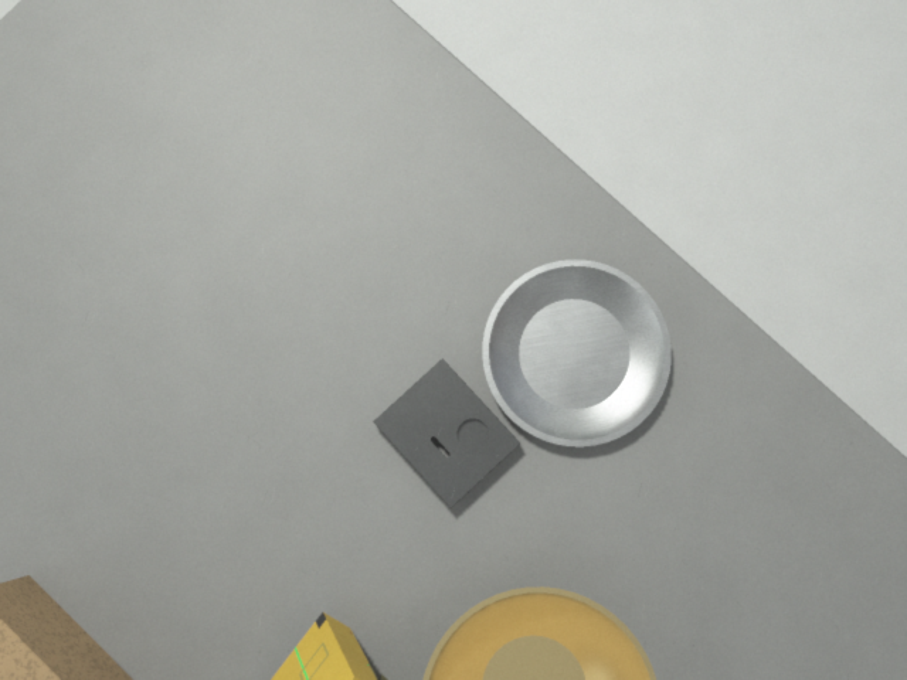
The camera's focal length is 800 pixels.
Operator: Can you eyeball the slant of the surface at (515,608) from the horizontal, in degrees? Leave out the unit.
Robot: 49
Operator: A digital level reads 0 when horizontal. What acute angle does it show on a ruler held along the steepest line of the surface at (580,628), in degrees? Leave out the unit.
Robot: 43
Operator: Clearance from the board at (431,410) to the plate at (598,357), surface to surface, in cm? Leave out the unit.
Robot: 0.6
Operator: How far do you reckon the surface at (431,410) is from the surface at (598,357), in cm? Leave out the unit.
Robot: 12.9
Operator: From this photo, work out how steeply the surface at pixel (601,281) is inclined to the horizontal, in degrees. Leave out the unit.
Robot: 29
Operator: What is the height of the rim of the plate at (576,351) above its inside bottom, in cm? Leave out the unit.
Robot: 1.2
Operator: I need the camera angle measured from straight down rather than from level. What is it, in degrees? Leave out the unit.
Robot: 8
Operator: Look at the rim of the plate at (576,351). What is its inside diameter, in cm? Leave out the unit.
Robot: 12.7
